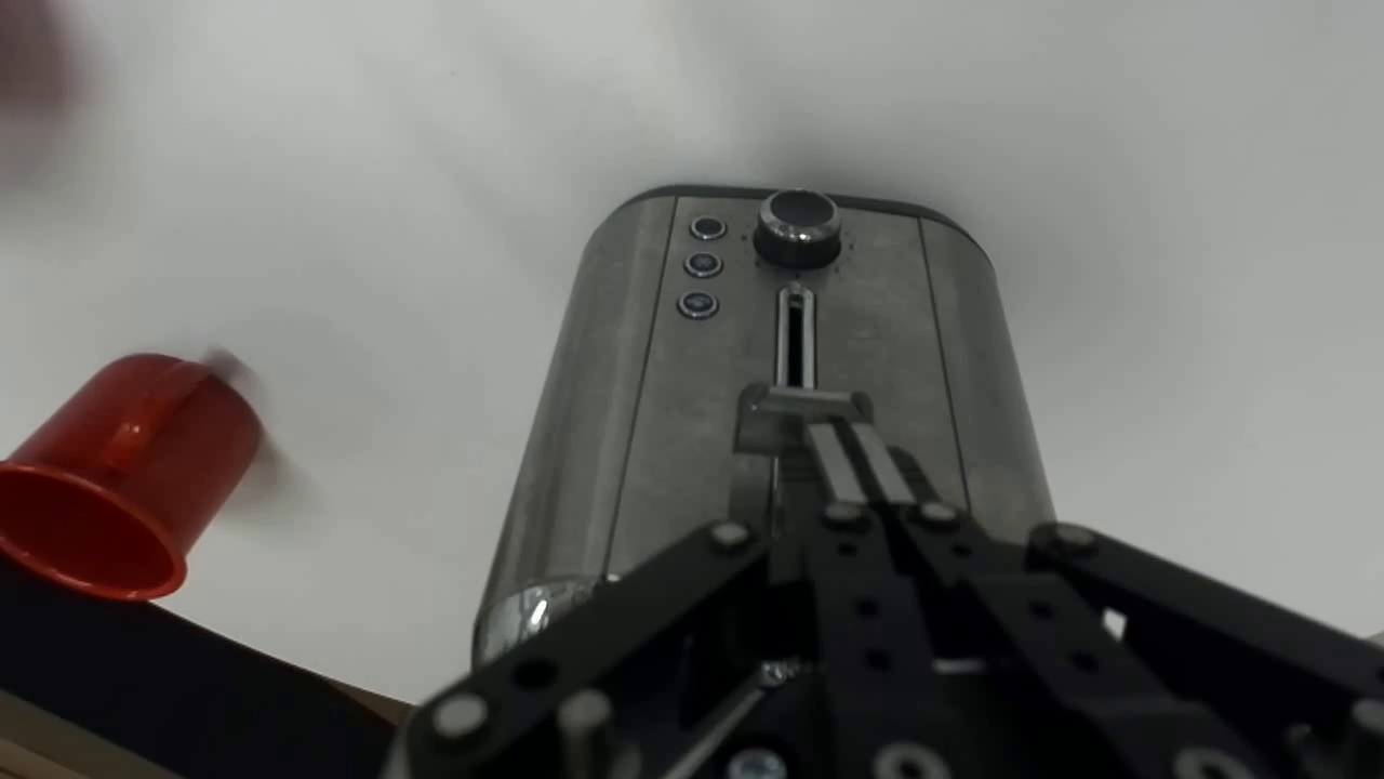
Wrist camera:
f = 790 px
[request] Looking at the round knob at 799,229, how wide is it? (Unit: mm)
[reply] 25 millimetres, roughly.
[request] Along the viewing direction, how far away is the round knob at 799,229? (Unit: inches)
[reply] Close to 9.2 inches.
